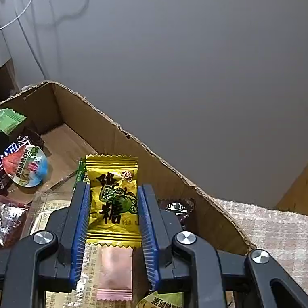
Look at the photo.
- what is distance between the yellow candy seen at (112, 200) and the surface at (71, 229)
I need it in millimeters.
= 37
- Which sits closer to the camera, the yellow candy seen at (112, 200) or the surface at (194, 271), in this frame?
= surface at (194, 271)
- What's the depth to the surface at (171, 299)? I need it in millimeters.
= 137
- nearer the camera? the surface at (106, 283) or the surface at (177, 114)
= surface at (106, 283)
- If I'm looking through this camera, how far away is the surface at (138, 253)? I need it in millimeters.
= 158
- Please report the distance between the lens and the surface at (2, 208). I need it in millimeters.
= 170
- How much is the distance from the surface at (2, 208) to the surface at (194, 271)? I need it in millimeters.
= 166
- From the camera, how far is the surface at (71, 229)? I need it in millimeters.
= 84
